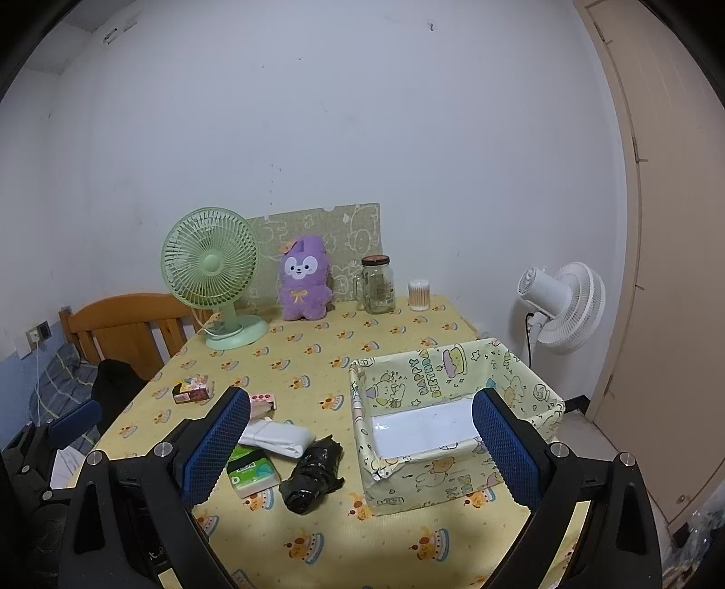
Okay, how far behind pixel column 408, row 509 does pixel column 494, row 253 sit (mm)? 583
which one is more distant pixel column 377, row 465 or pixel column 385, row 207 pixel column 385, row 207
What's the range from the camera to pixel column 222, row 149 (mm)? 656
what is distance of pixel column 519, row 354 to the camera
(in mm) 946
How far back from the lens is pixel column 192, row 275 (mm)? 496
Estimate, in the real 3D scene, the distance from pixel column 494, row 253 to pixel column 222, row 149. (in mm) 904
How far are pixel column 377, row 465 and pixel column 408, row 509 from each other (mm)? 94
